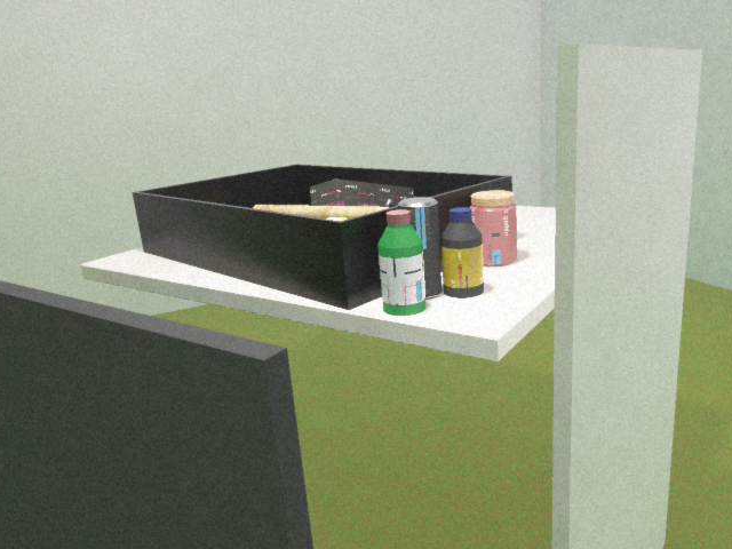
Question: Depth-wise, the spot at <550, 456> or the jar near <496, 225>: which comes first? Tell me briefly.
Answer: The jar near <496, 225> is nearer.

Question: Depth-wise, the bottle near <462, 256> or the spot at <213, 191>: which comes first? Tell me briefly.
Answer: The bottle near <462, 256> is nearer.

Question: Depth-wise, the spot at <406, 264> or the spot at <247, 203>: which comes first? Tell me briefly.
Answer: The spot at <406, 264> is nearer.

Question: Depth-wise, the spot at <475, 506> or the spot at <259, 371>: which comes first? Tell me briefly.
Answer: The spot at <259, 371> is nearer.

